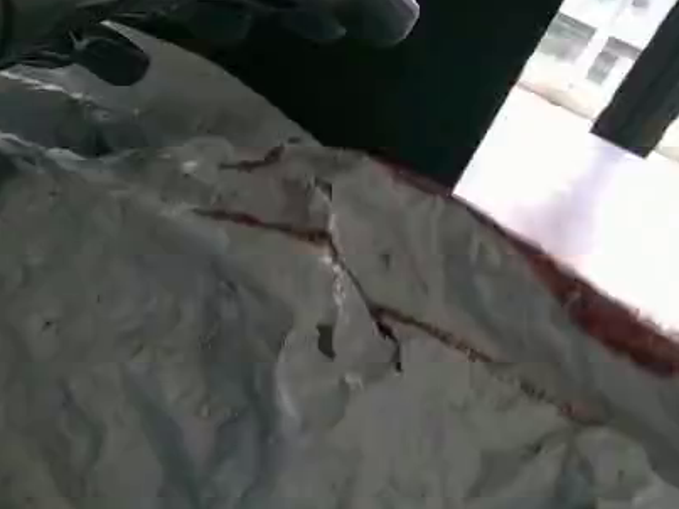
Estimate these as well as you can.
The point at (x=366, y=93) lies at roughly 22.8 cm from the camera.
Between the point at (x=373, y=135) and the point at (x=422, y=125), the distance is 1.6 cm.
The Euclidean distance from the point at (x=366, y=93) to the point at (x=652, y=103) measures 179.7 cm.
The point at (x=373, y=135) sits 23.3 cm from the camera.
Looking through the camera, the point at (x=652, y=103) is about 183.5 cm away.
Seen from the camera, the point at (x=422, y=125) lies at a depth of 22.7 cm.
